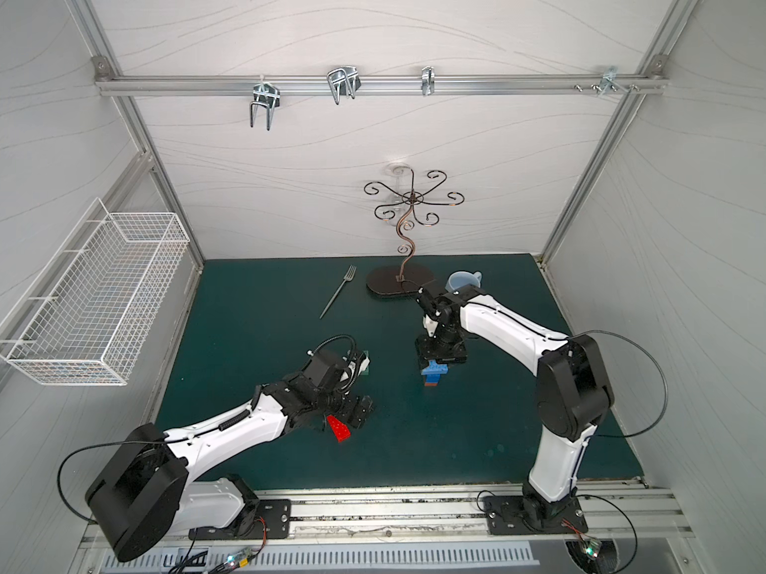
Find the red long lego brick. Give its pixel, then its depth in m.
(342, 432), 0.856 m
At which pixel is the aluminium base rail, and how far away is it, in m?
(621, 514), 0.680 m
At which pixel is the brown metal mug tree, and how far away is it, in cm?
(392, 280), 116.9 cm
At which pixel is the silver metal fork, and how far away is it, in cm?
(352, 270), 119.0 cm
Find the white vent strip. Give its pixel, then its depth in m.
(382, 550), 0.722 m
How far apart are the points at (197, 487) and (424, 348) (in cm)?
50.4
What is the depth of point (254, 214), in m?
1.14
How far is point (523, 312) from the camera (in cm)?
110.5
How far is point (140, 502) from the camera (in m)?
0.41
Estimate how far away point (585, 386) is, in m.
0.53
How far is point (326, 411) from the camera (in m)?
0.71
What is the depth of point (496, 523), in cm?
74.7
